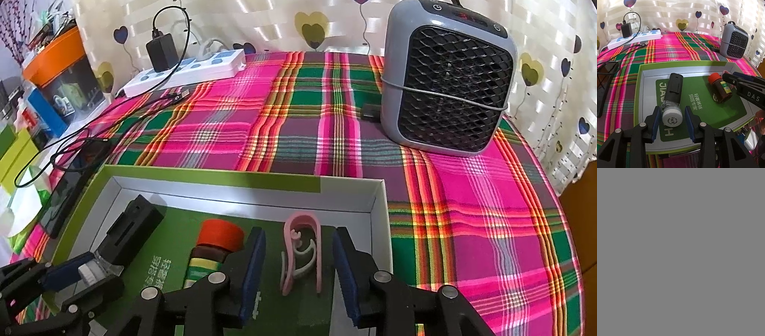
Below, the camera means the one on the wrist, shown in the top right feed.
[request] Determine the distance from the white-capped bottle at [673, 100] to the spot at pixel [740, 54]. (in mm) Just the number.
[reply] 309
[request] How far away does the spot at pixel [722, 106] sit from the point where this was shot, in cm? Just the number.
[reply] 14.6
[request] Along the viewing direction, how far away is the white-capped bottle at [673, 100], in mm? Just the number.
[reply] 120
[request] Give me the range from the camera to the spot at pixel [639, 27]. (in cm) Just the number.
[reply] 32.6
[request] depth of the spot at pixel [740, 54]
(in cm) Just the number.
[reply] 25.2
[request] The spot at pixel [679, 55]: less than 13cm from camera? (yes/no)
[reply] no
